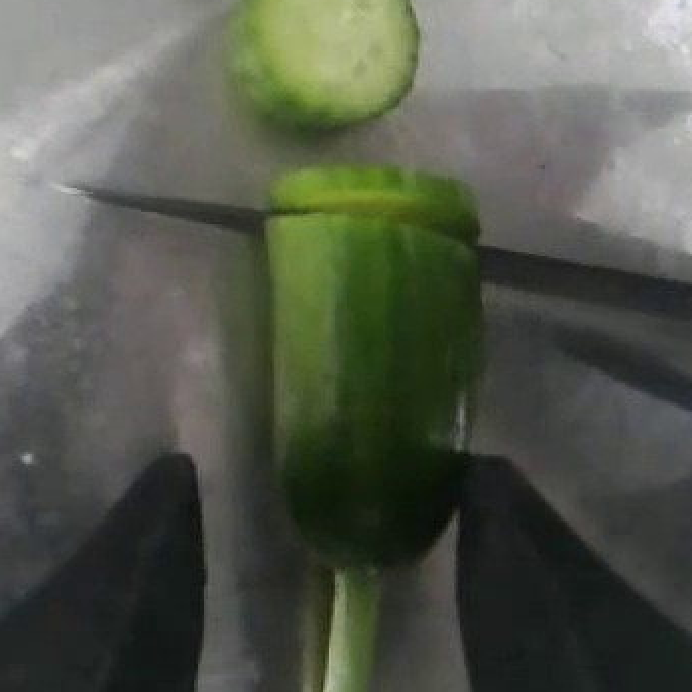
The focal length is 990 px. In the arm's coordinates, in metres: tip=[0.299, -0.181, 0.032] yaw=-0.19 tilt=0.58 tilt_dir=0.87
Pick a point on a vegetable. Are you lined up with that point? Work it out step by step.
Vegetable: pixel (368, 388)
Where the gripper would land: (329, 529)
Error right in the image ≈ -0.001 m
Error up in the image ≈ 0.016 m
Image right, in the arm's axes = (cos(yaw), sin(yaw)) = (cos(-0.19), sin(-0.19)) = (0.982, -0.189)
Image up, in the arm's axes = (-sin(yaw), cos(yaw)) = (0.189, 0.982)
Move = error right × image right + error up × image up = -0.001 × (0.982, -0.189) + 0.016 × (0.189, 0.982) = (0.002, 0.016) m
New position = tip + move = (0.299, -0.181) + (0.002, 0.016) = (0.301, -0.165) m
Length of the move = √(0.002² + 0.016²) = 0.016 m
Lined up (within 0.02 m)? 0.016 < 0.02, so yes
